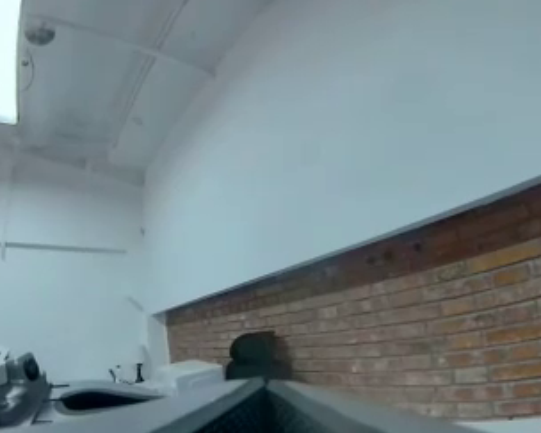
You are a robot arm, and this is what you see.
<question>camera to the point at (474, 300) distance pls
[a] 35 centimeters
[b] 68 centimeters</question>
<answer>[b]</answer>
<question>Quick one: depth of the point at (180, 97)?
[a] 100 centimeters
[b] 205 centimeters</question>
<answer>[b]</answer>
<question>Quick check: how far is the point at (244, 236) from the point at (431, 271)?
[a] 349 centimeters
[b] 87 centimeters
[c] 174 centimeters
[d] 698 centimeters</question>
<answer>[b]</answer>
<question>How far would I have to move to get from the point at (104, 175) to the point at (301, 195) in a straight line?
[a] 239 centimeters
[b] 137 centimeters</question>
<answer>[a]</answer>
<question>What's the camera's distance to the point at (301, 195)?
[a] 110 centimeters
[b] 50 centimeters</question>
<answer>[a]</answer>
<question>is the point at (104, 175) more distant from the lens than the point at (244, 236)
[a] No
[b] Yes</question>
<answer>[b]</answer>
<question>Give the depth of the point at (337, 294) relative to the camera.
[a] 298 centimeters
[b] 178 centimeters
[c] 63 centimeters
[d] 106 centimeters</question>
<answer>[d]</answer>
